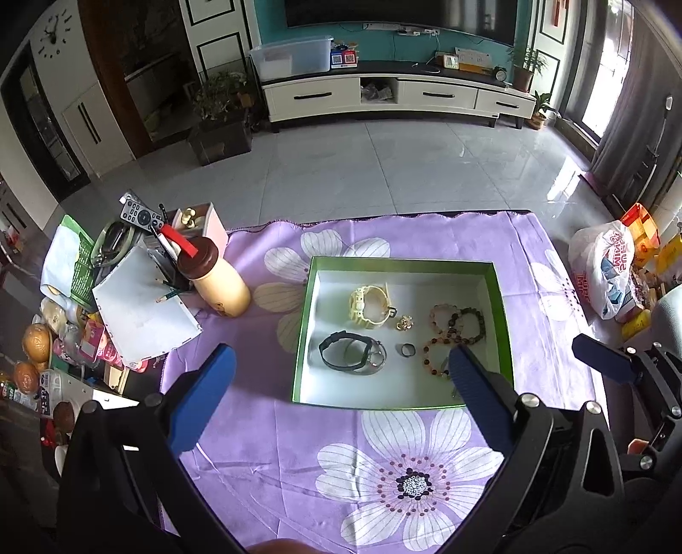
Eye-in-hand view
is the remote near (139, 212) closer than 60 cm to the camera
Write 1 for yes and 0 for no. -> 1
